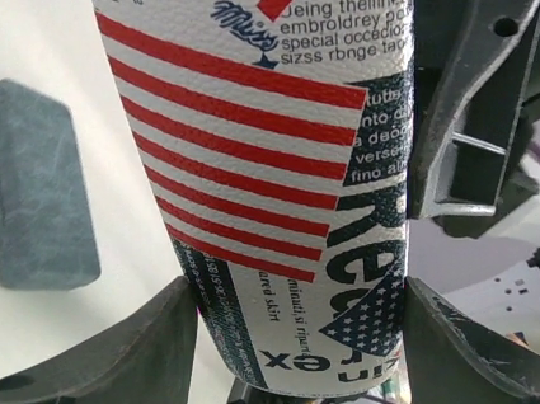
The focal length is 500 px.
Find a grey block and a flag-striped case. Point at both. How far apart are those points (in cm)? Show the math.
Grey block: at (34, 186), depth ≈ 35.9 cm
Flag-striped case: at (280, 148), depth ≈ 10.0 cm
Difference in the image plane ≈ 19.2 cm
Depth difference = 35.9 − 10.0 = 25.9 cm
Total distance = √(difference in the image plane² + depth difference²) = √(19.2² + 25.9²) = 32.2 cm
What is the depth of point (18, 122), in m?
0.37
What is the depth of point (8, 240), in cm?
34.0
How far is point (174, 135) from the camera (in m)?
0.10
